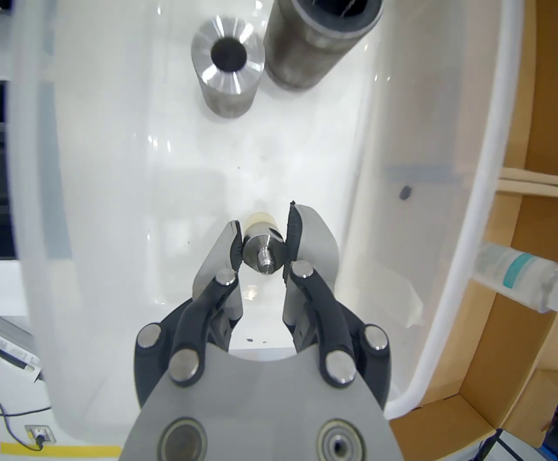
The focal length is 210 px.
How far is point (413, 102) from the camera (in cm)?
13.3
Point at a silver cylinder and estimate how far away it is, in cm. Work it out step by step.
Location: (227, 48)
Endpoints: (197, 75), (265, 54)
Size in pixels = √((265 - 197)² + (75 - 54)²) = 71 px
True size ≈ 3.7 cm
Depth = focal length · true size / size in pixels = 210 · 3.7 / 71 = 10.9 cm
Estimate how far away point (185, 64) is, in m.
0.143
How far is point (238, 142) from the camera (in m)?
0.161
